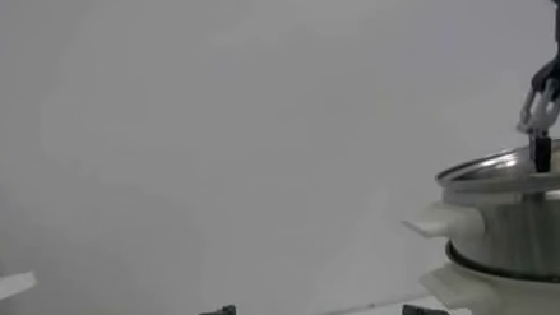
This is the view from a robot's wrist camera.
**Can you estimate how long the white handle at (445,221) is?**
Approximately 65 mm.

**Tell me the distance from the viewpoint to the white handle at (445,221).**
322 mm, roughly.

